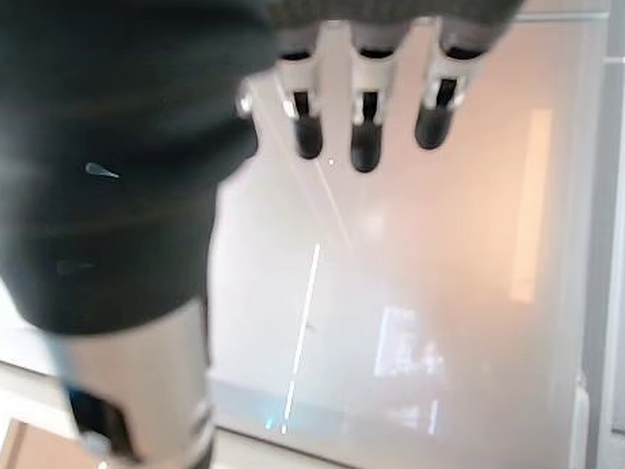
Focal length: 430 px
quick q: point x=163, y=441 under 10 cm from the cam? Answer yes or no.
Answer: Yes
Between point x=381, y=460 and point x=480, y=26, which is nearer the lens?
Answer: Should be point x=480, y=26.
How far apart, point to point, are point x=274, y=56 and point x=343, y=370?
Answer: Approximately 39.4 cm.
what's the real distance point x=381, y=460 to point x=163, y=441
Answer: I get 36.3 cm.
At what distance from the camera does point x=11, y=126 appear?
Answer: Maybe 5.2 cm.
Of point x=274, y=56 and point x=242, y=368, which lies nearer to the camera?
Answer: Closer: point x=274, y=56
